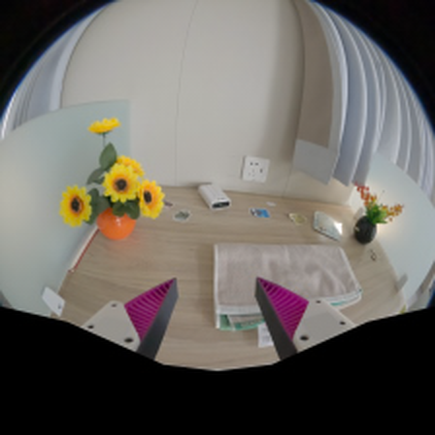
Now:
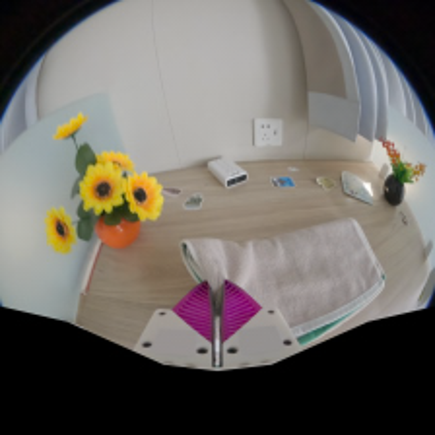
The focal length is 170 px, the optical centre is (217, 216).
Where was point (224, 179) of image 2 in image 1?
[210, 202]
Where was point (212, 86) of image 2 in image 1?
[218, 121]
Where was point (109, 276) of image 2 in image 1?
[99, 261]
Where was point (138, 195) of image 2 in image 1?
[146, 196]
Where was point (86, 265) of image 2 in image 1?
[79, 246]
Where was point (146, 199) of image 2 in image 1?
[151, 201]
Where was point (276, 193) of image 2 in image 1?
[252, 220]
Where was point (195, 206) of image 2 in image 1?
[182, 219]
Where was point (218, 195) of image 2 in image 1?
[203, 214]
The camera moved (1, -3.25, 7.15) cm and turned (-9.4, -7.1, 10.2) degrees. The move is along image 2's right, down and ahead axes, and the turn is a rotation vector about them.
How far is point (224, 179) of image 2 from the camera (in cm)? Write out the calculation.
Match in image 1: (210, 202)
Lens distortion: small
Corrected for the turn = (210, 202) rotated by (9.4, 7.1, -10.2) degrees = (226, 173)
Shift in y = 173 - 179 = -6 px, too small to triangulate
Depth: about 41.4 cm
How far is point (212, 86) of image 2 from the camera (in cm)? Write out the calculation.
Match in image 1: (218, 121)
Lens distortion: too large to triangulate
Depth: about 34.2 cm
